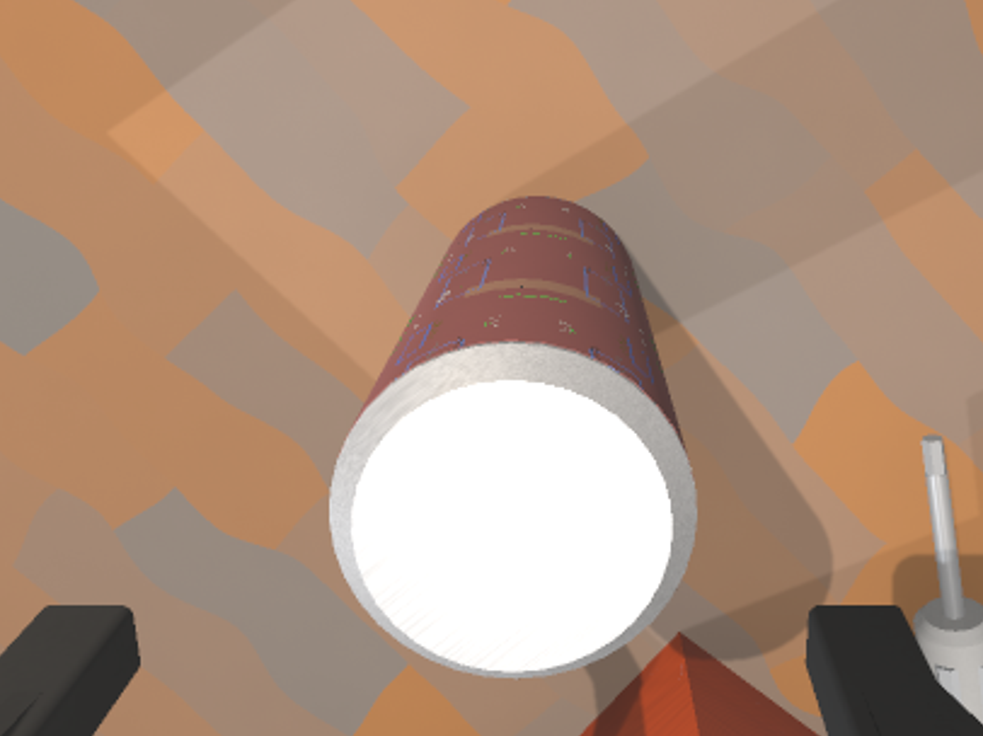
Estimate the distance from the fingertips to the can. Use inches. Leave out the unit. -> 1.1
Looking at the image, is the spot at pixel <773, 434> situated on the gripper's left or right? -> right
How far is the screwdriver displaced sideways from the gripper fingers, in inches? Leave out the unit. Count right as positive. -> 4.6
